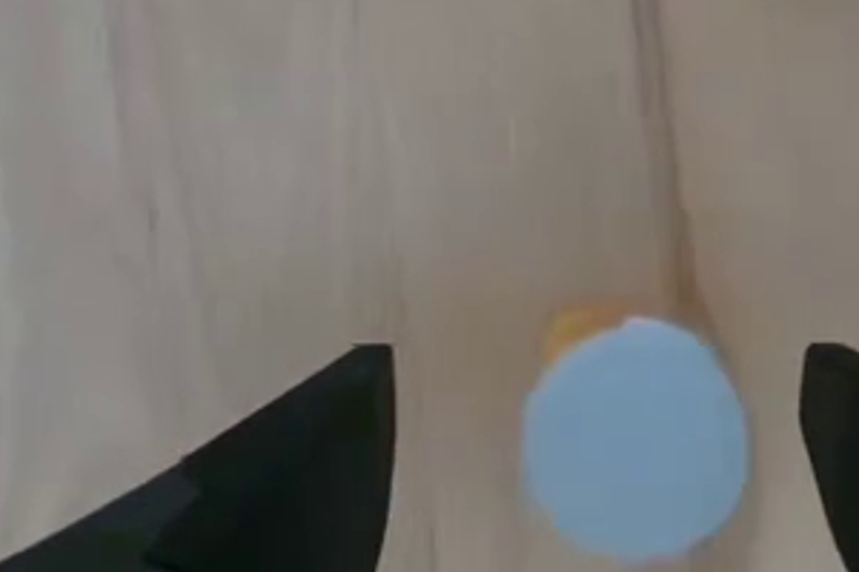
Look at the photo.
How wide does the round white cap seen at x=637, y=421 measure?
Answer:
2.5 cm.
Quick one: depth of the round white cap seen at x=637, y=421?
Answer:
10.5 cm.
